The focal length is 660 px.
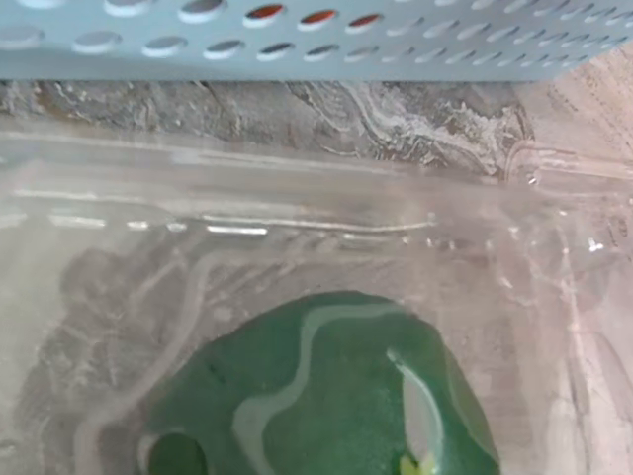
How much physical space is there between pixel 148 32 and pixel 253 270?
0.060 meters

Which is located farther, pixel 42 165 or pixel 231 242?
pixel 231 242

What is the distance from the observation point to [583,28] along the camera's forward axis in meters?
0.220

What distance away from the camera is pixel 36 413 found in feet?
0.430

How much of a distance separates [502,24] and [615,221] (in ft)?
0.492

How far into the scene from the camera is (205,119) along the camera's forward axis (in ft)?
0.585

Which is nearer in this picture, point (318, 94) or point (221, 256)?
point (221, 256)

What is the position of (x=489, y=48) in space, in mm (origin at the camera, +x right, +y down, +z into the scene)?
(54, -53, 215)

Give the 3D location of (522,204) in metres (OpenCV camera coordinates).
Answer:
(0.080, -0.011, 0.261)

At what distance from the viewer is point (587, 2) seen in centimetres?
19.8

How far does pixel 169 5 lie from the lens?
0.130 metres

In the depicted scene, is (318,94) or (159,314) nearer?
(159,314)

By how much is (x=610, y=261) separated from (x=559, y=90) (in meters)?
0.074

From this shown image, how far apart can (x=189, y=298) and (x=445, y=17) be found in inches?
3.63

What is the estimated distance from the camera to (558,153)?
0.289m

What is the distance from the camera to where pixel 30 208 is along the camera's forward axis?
0.469 ft

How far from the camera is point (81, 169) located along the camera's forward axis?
15.3cm

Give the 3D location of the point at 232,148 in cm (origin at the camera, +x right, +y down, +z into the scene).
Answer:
(-2.2, -2.1, 18.1)

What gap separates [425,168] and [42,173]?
12.6 centimetres

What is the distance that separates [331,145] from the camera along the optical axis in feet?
0.672

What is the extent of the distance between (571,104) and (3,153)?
24.7 cm

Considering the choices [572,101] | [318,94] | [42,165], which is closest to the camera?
[42,165]

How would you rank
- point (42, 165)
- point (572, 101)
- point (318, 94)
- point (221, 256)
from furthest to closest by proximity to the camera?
1. point (572, 101)
2. point (318, 94)
3. point (221, 256)
4. point (42, 165)
